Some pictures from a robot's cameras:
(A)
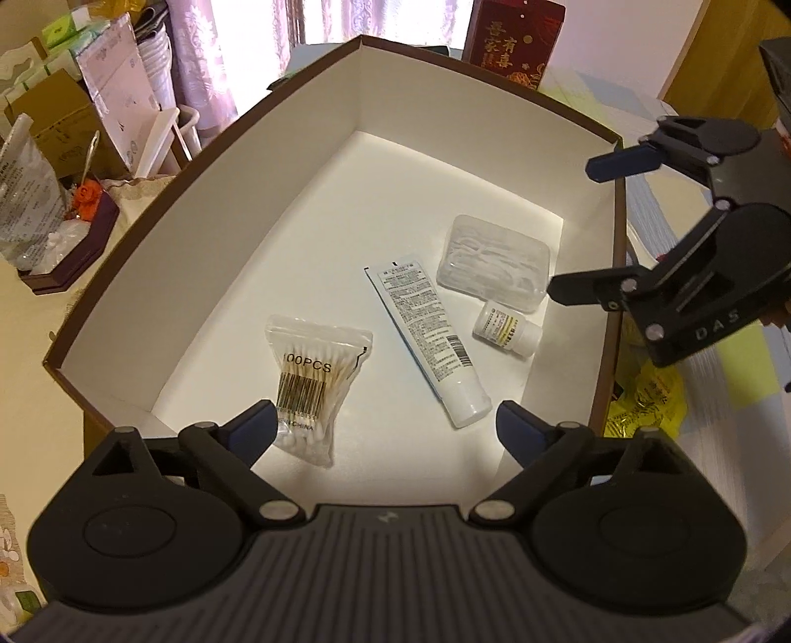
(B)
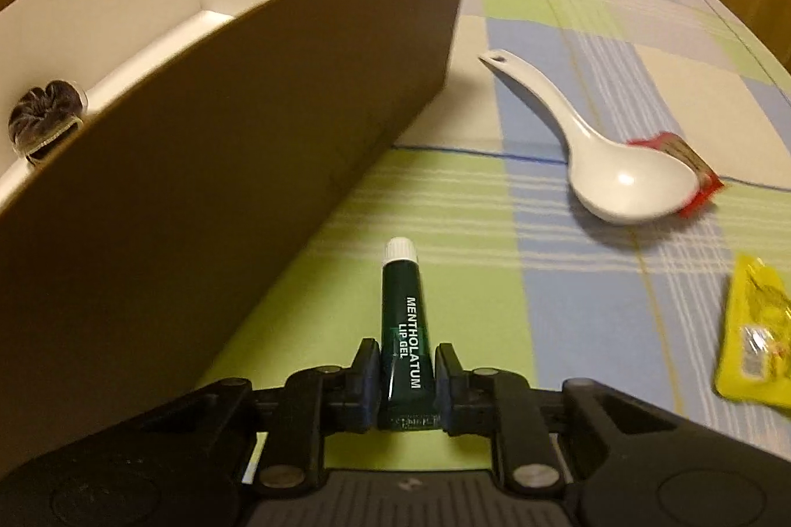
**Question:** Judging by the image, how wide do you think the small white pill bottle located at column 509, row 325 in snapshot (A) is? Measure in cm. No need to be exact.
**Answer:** 3 cm.

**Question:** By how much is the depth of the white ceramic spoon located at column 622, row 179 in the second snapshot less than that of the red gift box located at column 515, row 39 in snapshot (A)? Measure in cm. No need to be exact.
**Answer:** 13 cm.

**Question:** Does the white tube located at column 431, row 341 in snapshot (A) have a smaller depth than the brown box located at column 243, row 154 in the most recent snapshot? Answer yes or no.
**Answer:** No.

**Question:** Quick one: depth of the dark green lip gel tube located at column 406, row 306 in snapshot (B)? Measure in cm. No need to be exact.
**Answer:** 16 cm.

